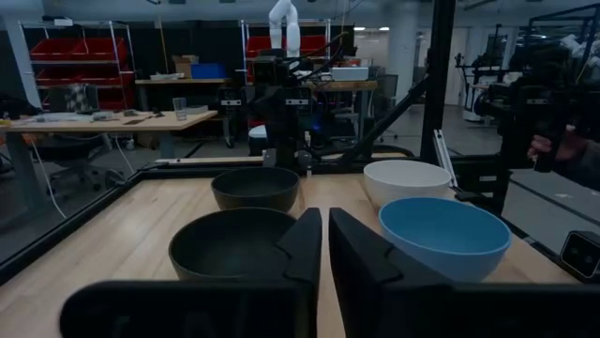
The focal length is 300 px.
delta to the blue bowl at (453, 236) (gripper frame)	right 20.1 centimetres, down 17.4 centimetres, forward 27.2 centimetres
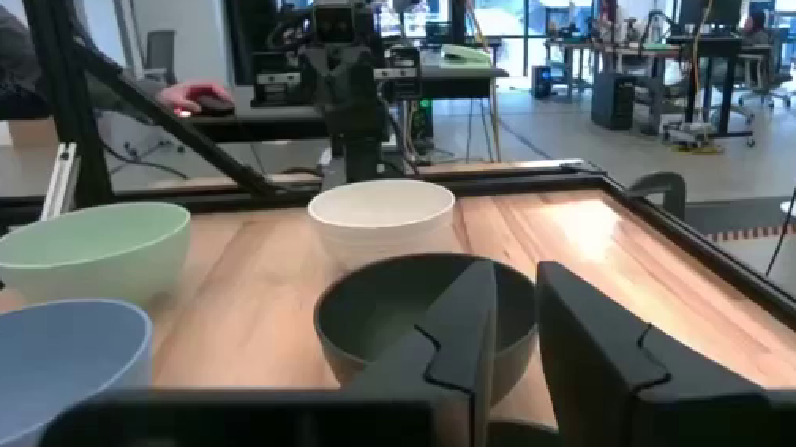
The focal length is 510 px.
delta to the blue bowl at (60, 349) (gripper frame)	left 29.9 centimetres, down 17.1 centimetres, forward 19.7 centimetres
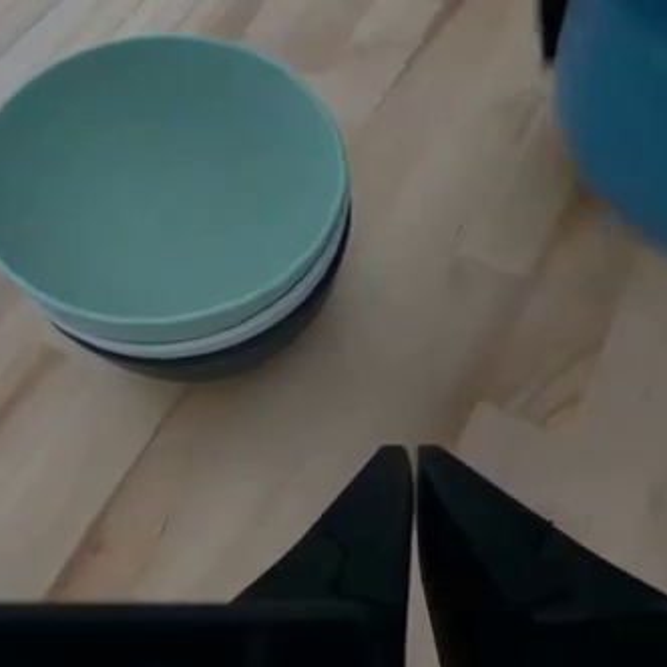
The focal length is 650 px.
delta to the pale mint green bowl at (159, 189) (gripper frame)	left 10.8 centimetres, up 2.9 centimetres, forward 22.9 centimetres
